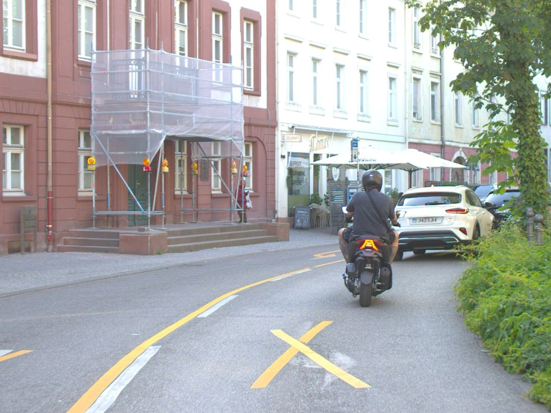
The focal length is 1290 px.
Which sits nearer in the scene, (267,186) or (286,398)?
(286,398)

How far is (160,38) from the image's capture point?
117 feet

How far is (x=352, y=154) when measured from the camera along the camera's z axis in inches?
1983

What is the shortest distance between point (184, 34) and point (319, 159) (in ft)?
38.2

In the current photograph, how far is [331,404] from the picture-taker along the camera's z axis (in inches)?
350

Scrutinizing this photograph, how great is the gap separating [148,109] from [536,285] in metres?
23.1

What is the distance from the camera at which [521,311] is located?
416 inches

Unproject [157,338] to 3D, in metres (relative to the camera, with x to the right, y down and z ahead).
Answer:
(-1.20, 1.34, 13.14)

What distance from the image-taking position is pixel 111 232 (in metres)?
31.4

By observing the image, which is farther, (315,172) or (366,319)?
(315,172)

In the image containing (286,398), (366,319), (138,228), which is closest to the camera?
(286,398)

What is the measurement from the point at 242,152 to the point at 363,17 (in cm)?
1277

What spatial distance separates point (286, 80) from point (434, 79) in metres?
17.7

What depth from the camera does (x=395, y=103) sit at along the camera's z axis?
55234 mm

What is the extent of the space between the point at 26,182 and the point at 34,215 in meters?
1.00

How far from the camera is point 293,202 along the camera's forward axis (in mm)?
44802

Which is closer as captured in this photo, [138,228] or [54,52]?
[54,52]

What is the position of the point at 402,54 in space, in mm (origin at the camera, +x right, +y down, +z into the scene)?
(5533, -6609, 56173)

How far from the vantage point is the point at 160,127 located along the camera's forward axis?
31.7 meters

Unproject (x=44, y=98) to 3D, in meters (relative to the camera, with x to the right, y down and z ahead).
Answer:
(-5.48, -2.56, 30.57)

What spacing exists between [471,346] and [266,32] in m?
32.1

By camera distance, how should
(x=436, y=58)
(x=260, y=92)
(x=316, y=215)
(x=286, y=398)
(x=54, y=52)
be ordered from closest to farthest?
1. (x=286, y=398)
2. (x=54, y=52)
3. (x=260, y=92)
4. (x=316, y=215)
5. (x=436, y=58)

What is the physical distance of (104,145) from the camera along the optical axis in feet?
107
